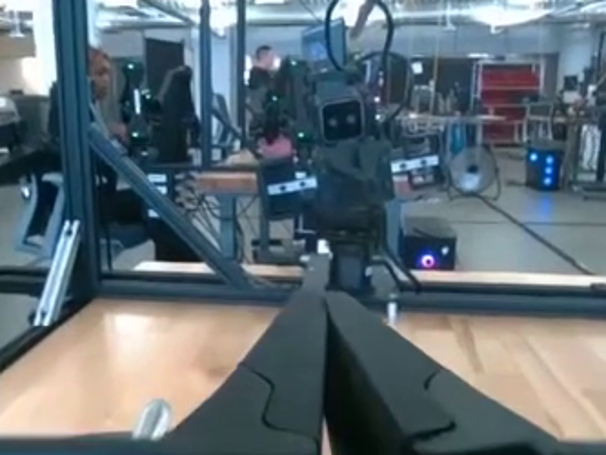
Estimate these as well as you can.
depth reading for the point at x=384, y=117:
59.8cm
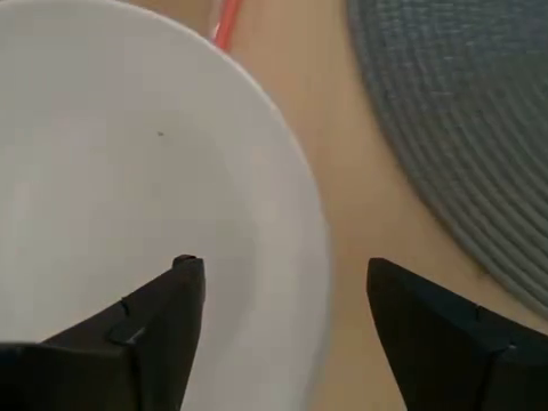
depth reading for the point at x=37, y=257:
14.9cm
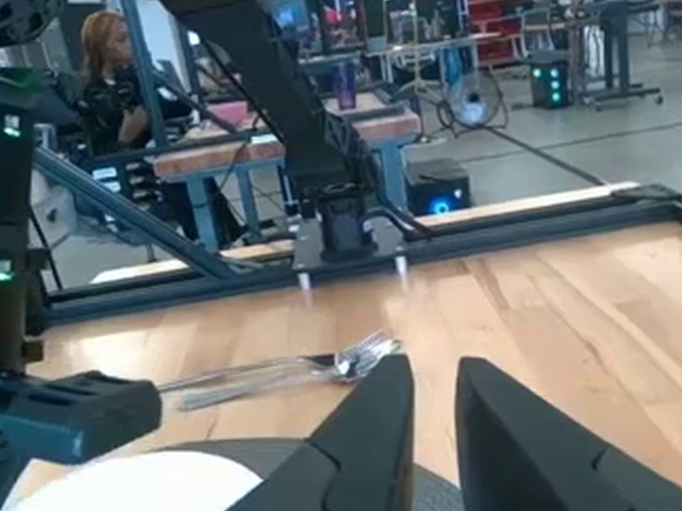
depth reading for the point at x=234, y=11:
50.9cm
